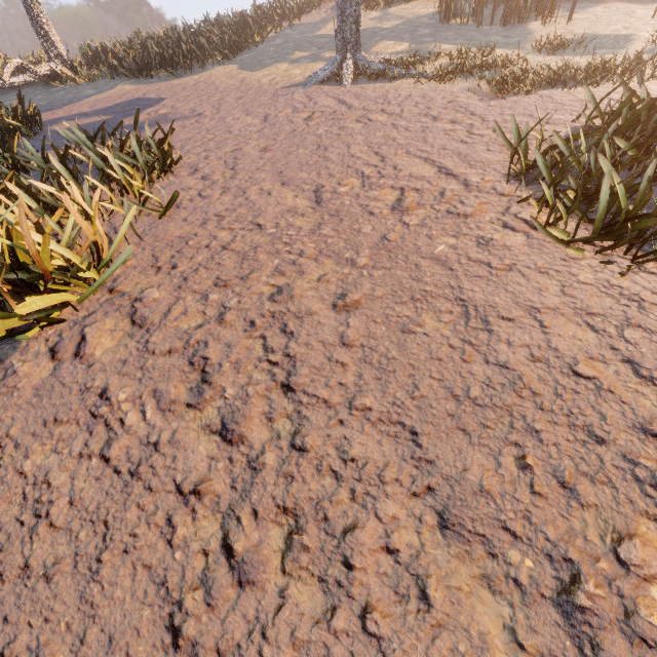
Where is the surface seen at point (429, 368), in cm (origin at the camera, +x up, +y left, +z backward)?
(-32, -82, -268)

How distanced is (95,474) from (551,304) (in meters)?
4.01

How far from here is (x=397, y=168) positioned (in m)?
5.33

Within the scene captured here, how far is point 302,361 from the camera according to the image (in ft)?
9.34

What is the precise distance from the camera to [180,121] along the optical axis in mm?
9055

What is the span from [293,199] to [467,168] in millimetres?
2735

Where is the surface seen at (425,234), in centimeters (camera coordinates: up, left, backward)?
(112, -115, -391)

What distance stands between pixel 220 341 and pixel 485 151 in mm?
5307

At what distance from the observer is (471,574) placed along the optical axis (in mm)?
1889

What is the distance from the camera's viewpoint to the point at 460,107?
7184 millimetres

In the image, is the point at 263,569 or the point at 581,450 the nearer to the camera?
the point at 263,569

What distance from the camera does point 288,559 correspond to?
6.70ft

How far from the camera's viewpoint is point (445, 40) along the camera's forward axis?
11.7m

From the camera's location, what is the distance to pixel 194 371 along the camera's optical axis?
290 cm

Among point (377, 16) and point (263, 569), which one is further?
point (377, 16)

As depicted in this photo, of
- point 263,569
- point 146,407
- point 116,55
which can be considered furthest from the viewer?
point 116,55

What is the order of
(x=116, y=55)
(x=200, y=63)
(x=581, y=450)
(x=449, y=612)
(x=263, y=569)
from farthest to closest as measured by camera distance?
(x=116, y=55)
(x=200, y=63)
(x=581, y=450)
(x=263, y=569)
(x=449, y=612)

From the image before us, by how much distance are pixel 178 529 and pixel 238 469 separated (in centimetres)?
51

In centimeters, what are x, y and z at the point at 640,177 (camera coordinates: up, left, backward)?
(203, -417, -439)

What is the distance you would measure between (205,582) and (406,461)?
147cm

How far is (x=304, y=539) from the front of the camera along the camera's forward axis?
2.09 m

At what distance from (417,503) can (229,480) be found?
130cm

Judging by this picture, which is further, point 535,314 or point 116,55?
point 116,55
